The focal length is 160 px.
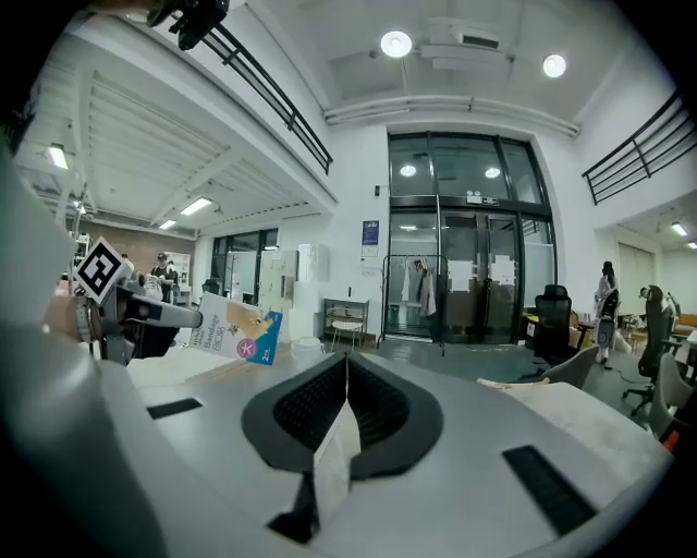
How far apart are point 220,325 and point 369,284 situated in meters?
2.667

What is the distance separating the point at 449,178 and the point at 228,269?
6.164 meters

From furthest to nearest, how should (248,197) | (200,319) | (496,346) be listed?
(248,197) → (496,346) → (200,319)

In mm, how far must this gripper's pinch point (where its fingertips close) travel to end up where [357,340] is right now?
2843

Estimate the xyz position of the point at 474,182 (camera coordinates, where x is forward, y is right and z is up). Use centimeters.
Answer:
(254.4, 246.8, 182.1)

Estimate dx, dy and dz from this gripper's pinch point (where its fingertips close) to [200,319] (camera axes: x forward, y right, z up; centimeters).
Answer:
(5.9, -18.4, -0.5)

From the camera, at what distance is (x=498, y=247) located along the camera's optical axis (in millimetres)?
2357

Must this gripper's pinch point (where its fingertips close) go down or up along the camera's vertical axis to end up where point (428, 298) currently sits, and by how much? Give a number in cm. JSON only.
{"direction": "down", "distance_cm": 28.7}

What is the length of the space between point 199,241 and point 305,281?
5207 millimetres

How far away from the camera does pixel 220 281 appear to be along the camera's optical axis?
444.3cm

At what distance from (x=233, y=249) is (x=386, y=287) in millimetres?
4559

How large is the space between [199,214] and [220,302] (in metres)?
5.112

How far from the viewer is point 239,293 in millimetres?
3639

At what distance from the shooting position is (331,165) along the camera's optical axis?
123.80 inches

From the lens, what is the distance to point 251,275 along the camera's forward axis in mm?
3992

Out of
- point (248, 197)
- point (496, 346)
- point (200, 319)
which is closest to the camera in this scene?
point (200, 319)

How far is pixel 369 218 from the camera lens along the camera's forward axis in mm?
2845

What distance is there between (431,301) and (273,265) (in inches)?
109.07

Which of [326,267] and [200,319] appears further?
[326,267]

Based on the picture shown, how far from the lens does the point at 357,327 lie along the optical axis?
214.1cm

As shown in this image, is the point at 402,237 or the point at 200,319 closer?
the point at 200,319

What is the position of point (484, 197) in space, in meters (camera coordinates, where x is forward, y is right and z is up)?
(2.380, 2.489, 1.421)

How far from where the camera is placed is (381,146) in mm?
2823

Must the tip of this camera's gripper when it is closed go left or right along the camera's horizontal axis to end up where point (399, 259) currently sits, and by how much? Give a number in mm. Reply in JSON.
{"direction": "right", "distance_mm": 903}

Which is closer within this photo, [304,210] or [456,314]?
[456,314]

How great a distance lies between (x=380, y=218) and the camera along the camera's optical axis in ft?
9.133

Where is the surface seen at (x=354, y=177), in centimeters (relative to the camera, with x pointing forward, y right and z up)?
(297.2, 10.0, 192.4)
